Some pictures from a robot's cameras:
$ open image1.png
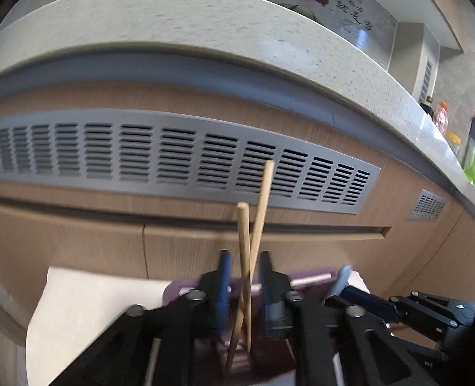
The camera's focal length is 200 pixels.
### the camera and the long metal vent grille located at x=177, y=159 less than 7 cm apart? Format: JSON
{"answer": false}

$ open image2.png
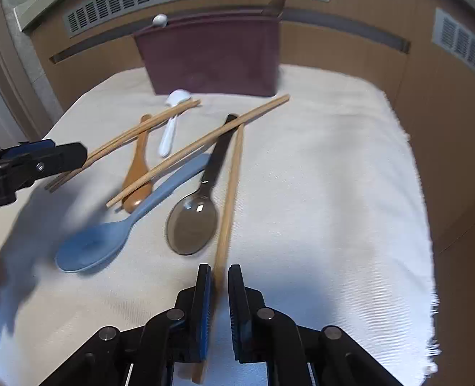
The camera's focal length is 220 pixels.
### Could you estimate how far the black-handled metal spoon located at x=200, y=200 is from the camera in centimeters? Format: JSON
{"answer_cm": 16.3}

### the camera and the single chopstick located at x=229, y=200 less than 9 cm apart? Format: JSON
{"answer": false}

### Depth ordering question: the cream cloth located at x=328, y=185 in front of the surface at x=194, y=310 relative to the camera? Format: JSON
{"answer": false}

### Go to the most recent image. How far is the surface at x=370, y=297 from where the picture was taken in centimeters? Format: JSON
{"answer_cm": 11.1}

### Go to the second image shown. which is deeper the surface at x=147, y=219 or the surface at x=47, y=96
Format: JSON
{"answer": "surface at x=47, y=96"}

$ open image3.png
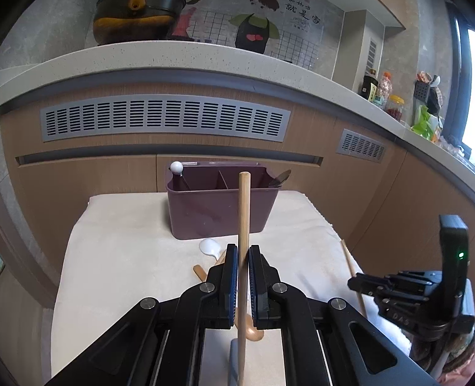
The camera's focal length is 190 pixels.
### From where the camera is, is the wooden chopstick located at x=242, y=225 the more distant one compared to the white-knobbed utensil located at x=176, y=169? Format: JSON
{"answer": false}

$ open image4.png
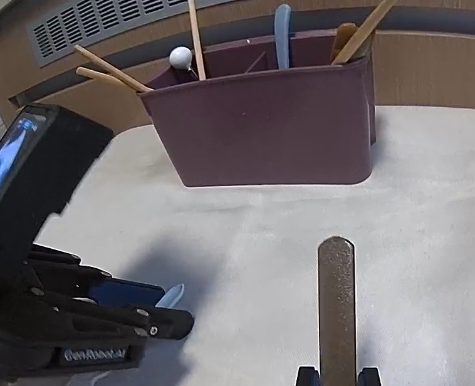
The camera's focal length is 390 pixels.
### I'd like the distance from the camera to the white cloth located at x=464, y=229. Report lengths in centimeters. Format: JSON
{"answer_cm": 22.6}

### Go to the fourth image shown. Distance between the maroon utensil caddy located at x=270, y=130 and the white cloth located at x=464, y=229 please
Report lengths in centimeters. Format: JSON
{"answer_cm": 16.1}

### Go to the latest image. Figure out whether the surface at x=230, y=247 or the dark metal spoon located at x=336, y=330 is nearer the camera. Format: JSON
{"answer": "dark metal spoon located at x=336, y=330"}

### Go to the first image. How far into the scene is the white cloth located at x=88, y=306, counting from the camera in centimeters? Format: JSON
{"answer_cm": 17.4}

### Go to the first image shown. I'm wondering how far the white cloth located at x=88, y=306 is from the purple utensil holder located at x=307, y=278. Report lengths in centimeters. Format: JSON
{"answer_cm": 26.9}

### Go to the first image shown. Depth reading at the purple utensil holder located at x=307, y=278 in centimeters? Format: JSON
{"answer_cm": 18.3}

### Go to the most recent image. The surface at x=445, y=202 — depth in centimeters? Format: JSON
{"answer_cm": 25.5}

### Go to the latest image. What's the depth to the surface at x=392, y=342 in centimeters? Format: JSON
{"answer_cm": 18.3}

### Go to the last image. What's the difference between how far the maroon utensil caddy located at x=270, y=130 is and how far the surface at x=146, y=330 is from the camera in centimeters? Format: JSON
{"answer_cm": 10.9}

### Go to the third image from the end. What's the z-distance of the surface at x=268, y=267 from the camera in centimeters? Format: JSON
{"answer_cm": 13.4}

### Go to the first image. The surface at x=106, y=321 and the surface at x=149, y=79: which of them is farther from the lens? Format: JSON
{"answer": "surface at x=106, y=321"}

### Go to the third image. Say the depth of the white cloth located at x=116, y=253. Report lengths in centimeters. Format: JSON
{"answer_cm": 26.1}

